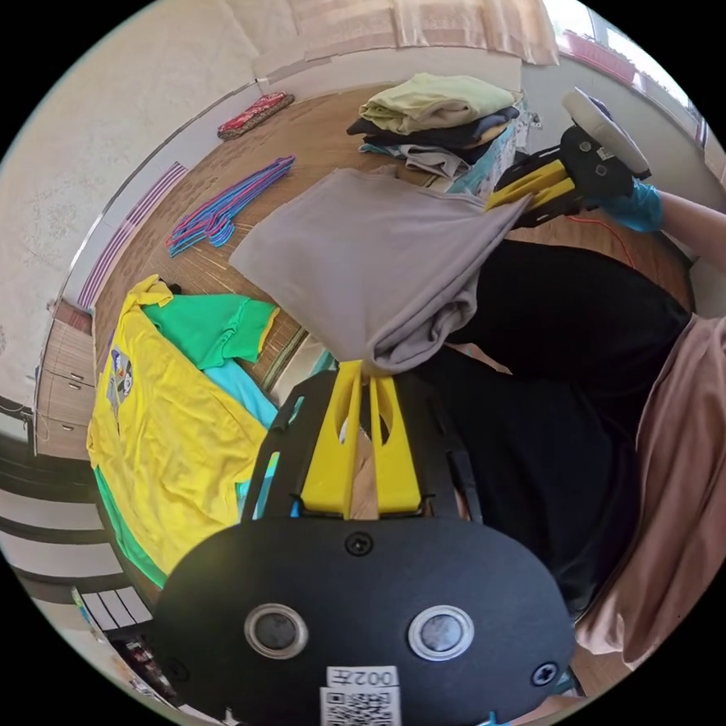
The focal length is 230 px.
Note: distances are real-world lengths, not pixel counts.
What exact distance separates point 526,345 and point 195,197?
1409 mm

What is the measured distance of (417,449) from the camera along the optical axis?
7.5cm

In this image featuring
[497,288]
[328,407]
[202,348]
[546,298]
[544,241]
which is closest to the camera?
[328,407]

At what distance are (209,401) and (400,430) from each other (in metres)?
0.334

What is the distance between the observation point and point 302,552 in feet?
0.144

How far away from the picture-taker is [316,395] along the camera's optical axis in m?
0.098

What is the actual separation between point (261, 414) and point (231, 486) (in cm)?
11.2

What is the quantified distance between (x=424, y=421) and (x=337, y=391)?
1.55 inches

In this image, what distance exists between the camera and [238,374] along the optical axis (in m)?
0.328

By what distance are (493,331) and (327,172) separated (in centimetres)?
56.4

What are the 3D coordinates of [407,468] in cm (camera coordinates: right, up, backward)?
(1.4, -3.4, -6.9)

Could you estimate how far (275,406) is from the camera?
306 millimetres

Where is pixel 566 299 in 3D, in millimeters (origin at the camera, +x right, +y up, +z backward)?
(213, 67, -182)

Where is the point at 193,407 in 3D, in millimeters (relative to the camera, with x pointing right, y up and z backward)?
(-274, -72, -314)

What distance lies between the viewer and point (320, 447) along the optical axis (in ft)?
0.253

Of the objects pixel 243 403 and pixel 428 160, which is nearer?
pixel 243 403

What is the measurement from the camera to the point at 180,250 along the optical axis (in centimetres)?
59.3

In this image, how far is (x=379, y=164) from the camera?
44.0cm

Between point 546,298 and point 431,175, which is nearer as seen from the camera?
point 546,298

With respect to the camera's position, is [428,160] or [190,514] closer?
[190,514]

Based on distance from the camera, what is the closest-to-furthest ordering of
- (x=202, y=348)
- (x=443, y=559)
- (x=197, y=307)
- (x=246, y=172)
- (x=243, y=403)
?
(x=443, y=559), (x=243, y=403), (x=202, y=348), (x=197, y=307), (x=246, y=172)

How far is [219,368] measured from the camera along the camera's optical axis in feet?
1.095

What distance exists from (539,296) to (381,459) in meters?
0.256
